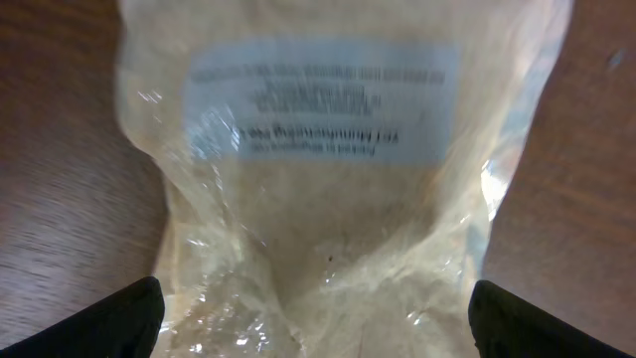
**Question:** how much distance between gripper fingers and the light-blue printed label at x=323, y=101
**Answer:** 66 mm.

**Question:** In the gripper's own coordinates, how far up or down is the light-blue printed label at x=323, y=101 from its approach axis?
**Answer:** Up 48 mm.

